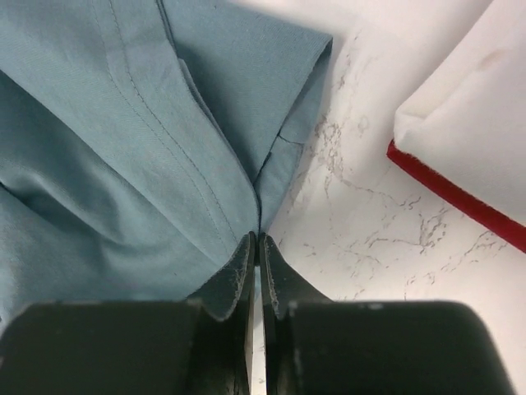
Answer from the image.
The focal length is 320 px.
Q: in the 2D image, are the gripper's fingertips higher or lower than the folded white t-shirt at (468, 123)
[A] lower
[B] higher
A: [A]
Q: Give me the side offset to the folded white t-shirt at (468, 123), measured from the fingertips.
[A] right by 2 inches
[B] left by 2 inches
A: [A]
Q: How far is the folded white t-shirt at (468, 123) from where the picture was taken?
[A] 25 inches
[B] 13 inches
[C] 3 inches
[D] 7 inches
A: [C]
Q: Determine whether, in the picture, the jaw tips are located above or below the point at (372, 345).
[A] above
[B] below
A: [A]
